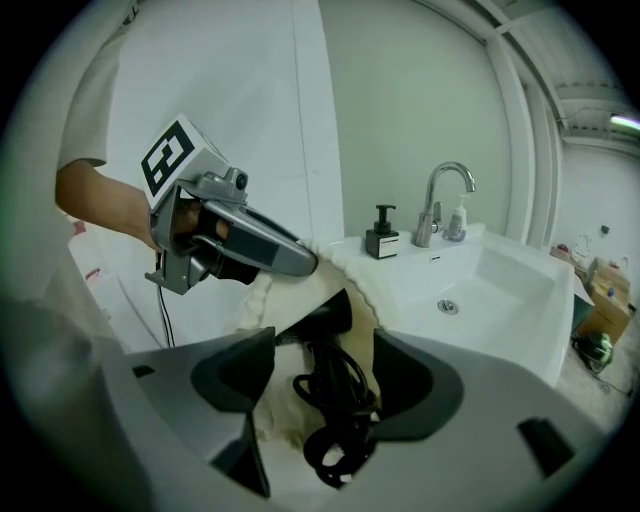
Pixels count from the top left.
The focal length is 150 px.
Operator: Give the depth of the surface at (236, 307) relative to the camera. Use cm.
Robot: 52.0cm
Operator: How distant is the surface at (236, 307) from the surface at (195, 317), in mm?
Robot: 241mm
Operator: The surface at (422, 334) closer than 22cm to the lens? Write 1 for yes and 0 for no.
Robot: 0
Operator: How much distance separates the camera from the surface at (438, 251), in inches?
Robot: 16.2in
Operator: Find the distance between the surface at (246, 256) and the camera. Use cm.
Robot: 11.1cm
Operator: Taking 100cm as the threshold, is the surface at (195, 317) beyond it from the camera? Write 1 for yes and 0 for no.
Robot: 0
